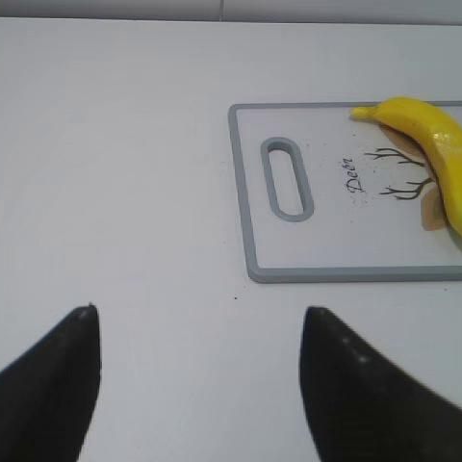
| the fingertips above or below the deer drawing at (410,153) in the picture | below |
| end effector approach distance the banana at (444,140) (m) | 0.34 |
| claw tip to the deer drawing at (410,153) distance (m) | 0.43 |
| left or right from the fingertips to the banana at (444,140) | right |
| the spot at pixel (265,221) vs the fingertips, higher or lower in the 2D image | higher |
